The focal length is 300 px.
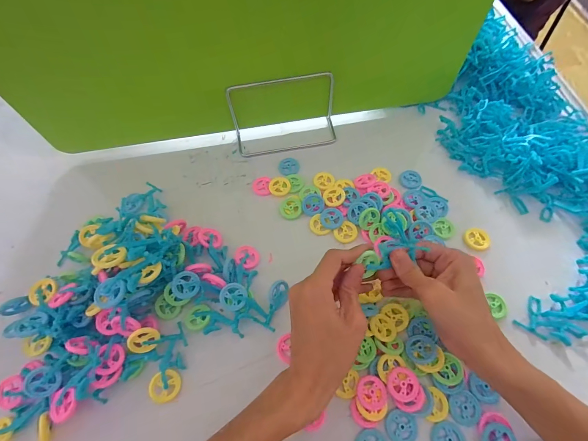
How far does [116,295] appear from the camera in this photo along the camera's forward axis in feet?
0.942

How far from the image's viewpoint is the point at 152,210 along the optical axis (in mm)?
408

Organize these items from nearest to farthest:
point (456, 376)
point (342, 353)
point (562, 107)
point (342, 353)
point (456, 376)
point (562, 107)

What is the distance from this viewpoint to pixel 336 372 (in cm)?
24.2

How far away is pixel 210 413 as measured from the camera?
31.3cm

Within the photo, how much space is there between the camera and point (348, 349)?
0.808 feet

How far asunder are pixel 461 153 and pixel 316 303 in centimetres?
33.0

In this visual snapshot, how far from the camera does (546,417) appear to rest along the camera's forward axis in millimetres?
242

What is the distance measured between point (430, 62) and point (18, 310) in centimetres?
71.5

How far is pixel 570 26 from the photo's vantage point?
1.328m

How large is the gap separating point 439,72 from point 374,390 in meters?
0.527

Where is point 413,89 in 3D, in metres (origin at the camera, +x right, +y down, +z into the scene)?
(0.230, -0.251, 0.581)

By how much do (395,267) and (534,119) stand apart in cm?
34.9

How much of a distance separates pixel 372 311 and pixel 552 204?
0.934 feet

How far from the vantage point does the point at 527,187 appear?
397mm

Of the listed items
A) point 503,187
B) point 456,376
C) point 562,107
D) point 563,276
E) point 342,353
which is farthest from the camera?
point 562,107

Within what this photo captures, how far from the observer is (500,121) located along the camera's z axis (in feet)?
1.399

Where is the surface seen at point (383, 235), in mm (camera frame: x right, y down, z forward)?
(111, 19, 376)

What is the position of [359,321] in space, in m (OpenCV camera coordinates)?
(0.055, 0.086, 0.256)

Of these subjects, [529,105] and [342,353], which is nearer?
[342,353]

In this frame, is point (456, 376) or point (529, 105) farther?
point (529, 105)

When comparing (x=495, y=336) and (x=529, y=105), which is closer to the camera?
(x=495, y=336)

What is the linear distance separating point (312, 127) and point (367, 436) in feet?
1.337
